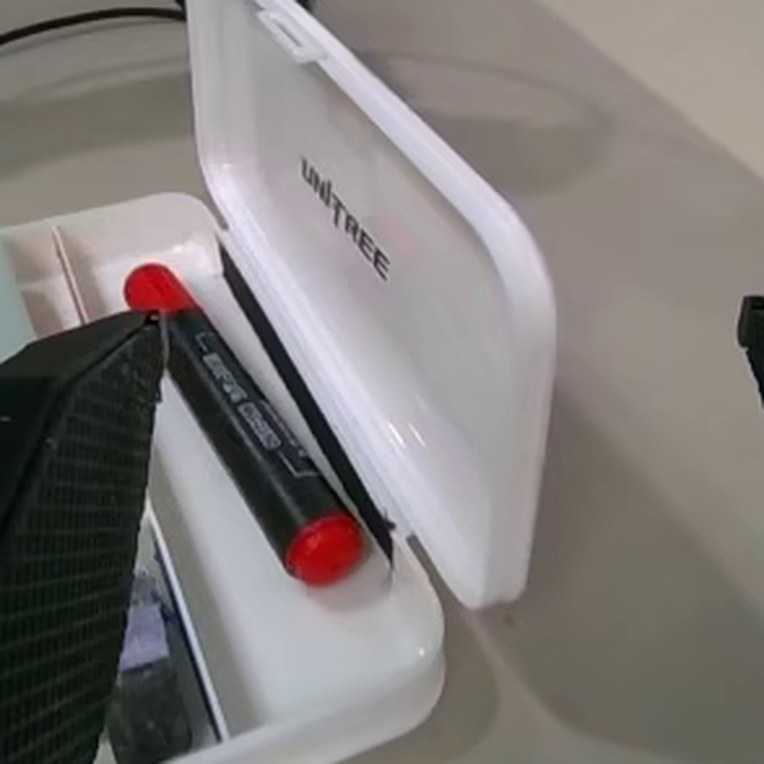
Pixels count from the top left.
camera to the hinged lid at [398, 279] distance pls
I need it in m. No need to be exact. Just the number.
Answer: 0.21
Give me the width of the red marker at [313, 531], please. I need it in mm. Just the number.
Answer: 16
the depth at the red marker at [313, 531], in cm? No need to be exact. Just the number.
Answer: 22
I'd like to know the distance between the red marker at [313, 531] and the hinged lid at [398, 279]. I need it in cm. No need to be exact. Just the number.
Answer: 6
